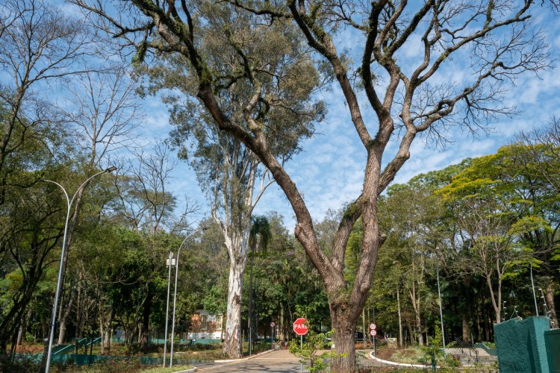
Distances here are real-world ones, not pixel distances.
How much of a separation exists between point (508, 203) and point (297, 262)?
2467 centimetres

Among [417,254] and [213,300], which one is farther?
[213,300]

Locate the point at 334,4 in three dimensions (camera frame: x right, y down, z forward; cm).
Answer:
(125, -421, 961)

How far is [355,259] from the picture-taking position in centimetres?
4181

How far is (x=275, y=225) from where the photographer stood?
58188mm

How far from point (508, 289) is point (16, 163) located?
135 feet

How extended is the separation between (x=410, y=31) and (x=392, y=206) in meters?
24.9

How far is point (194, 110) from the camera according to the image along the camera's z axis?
28906mm

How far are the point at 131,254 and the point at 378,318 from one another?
30.2 metres

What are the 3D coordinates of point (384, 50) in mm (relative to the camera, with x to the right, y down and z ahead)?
(2396, -3135, 9586)

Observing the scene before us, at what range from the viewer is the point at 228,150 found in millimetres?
30938

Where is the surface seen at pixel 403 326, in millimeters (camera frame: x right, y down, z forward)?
(13336, 15108, 44969)

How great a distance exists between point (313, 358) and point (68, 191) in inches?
637

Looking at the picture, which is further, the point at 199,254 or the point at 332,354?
the point at 199,254

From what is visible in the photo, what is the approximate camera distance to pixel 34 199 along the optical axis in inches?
754

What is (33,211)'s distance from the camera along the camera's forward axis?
18.8 meters

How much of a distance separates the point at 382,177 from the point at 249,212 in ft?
70.6

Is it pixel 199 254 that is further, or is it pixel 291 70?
pixel 199 254

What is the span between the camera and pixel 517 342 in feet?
23.5

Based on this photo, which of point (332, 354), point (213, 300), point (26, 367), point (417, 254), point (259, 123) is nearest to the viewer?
point (332, 354)

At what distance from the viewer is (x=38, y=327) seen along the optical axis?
4997 centimetres

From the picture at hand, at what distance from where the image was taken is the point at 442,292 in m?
39.9

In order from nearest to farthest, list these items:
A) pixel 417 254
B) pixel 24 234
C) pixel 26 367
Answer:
pixel 26 367, pixel 24 234, pixel 417 254
